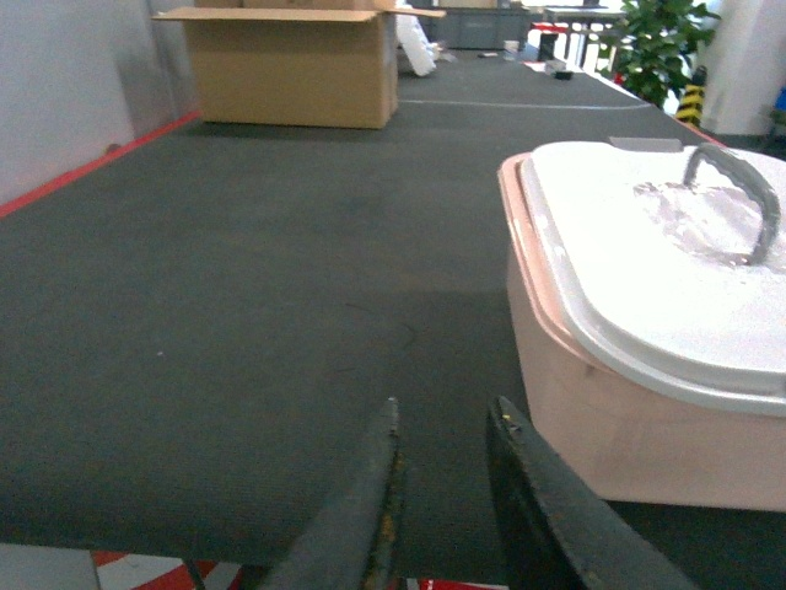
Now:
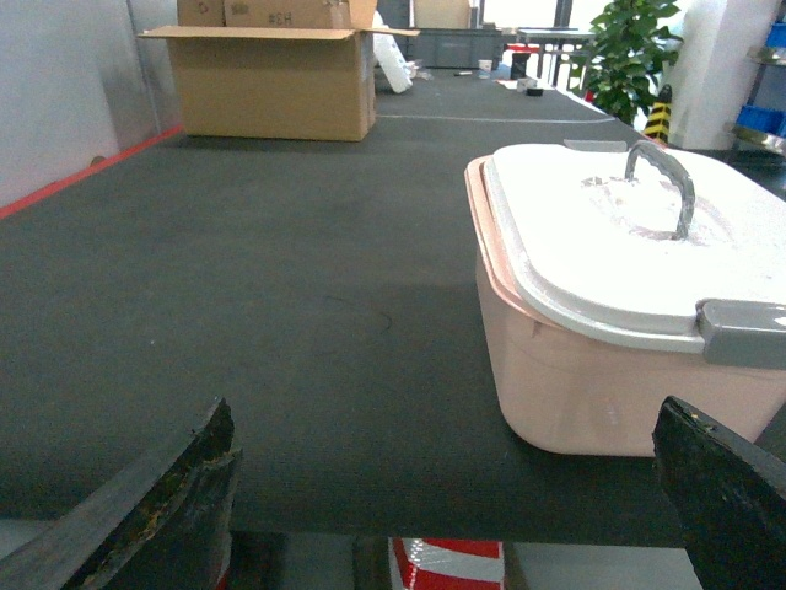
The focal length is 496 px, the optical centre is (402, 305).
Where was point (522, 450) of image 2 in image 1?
hidden
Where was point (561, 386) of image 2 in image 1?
[612, 433]
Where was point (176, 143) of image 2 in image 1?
[192, 129]
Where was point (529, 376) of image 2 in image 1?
[575, 418]
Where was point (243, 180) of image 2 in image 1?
[260, 170]
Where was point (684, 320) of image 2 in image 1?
[773, 376]
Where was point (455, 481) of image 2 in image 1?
[484, 524]
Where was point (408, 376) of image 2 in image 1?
[433, 399]
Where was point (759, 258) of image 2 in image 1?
out of view
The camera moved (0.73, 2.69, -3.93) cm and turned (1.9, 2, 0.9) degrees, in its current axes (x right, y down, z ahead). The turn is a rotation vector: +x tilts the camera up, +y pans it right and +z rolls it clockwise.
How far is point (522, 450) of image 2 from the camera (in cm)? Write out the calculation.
Match in image 1: hidden, so can't triangulate
Estimated depth ≈ 38.1 cm
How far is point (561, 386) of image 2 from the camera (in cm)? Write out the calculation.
Match in image 1: (612, 433)
Lens distortion: small
With the camera's turn undone = (612, 433) rotated by (-1.9, -2, -0.9) degrees = (596, 446)
Parallax in y = 446 - 386 = 60 px
Pixels from centre = 446 - 305 = 141 px
Depth = (focal length · move down - pixels from centre · move ahead) / parallax = (496 · 2.69 - 141 · (-3.93)) / 60 = (1334.24 - (-554.13)) / 60 = 1888.37 / 60 = 31.5 cm
